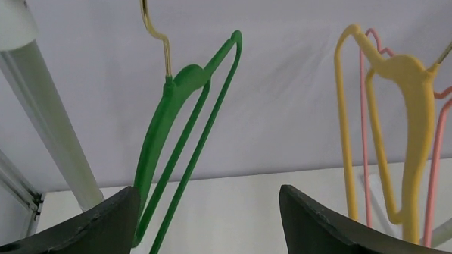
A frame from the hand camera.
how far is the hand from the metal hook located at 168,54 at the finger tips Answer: 12.9 inches.
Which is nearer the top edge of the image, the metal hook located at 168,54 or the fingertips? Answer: The metal hook located at 168,54.
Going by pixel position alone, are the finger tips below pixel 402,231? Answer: No.
